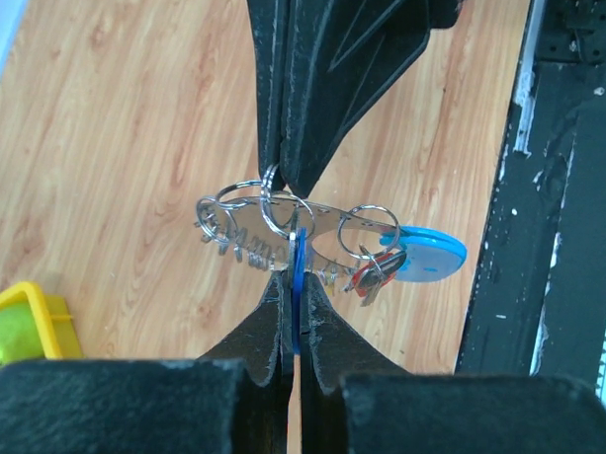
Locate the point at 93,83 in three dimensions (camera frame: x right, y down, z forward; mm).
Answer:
(-292, -200, 591)

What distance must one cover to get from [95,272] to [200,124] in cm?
22.8

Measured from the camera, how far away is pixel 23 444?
2.9 centimetres

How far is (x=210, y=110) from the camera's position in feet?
1.77

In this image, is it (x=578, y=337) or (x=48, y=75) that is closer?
(x=578, y=337)

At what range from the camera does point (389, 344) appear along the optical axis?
43.6cm

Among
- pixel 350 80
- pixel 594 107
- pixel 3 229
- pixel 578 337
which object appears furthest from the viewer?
pixel 3 229

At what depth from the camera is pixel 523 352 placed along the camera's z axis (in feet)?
1.32

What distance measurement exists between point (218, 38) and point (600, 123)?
0.45m

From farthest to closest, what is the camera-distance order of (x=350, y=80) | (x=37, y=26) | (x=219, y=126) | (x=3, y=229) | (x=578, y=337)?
(x=37, y=26)
(x=3, y=229)
(x=219, y=126)
(x=578, y=337)
(x=350, y=80)

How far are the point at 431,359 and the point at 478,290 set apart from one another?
8.4cm

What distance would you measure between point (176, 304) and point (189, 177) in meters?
0.15

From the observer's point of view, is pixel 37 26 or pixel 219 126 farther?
pixel 37 26

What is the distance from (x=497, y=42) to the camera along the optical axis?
47.1 centimetres

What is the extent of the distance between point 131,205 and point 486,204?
417 millimetres

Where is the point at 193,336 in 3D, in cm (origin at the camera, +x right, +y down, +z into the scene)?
(-12.6, 12.5, 48.6)

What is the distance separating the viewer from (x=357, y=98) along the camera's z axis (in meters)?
0.15

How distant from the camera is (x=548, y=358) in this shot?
15.55 inches

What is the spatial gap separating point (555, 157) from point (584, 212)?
6.2 centimetres

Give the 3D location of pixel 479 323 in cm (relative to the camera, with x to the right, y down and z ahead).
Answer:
(17.4, 9.5, 41.9)

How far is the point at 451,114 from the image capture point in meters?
0.47

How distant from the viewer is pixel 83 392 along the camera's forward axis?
3.2cm

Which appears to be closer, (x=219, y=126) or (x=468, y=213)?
(x=468, y=213)
